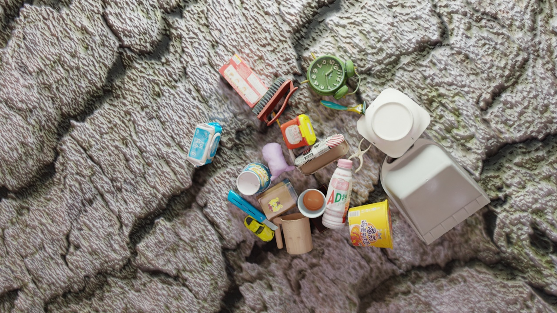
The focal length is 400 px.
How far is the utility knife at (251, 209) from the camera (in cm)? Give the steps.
Edge pixels: (228, 193), (276, 229)
True size parallel to the image plane ≈ 18.3 cm
Size in pixels = sqrt((276 - 228)^2 + (229 - 193)^2) = 60 px
Depth = focal length * true size / size in pixels = 400 * 18.3 / 60 = 122.0 cm
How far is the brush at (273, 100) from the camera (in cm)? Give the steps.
Edge pixels: (291, 80), (258, 119)
True size parallel to the image plane ≈ 15.0 cm
Size in pixels = sqrt((291 - 258)^2 + (119 - 80)^2) = 51 px
Depth = focal length * true size / size in pixels = 400 * 15.0 / 51 = 117.6 cm
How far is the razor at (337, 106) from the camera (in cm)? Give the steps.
Edge pixels: (320, 103), (365, 105)
True size parallel to the image plane ≈ 13.1 cm
Size in pixels = sqrt((365 - 320)^2 + (105 - 103)^2) = 45 px
Depth = focal length * true size / size in pixels = 400 * 13.1 / 45 = 116.4 cm
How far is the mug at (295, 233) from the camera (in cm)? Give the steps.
Edge pixels: (289, 214), (297, 254)
True size parallel to the image plane ≈ 12.5 cm
Size in pixels = sqrt((297 - 289)^2 + (254 - 214)^2) = 41 px
Depth = focal length * true size / size in pixels = 400 * 12.5 / 41 = 122.0 cm
